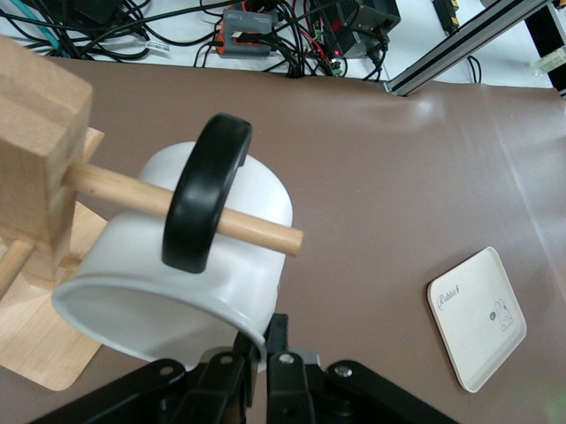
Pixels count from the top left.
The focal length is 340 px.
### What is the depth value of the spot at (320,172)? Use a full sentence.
The spot at (320,172) sits 601 mm from the camera.

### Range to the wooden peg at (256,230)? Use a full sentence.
The wooden peg at (256,230) sits 128 mm from the camera.

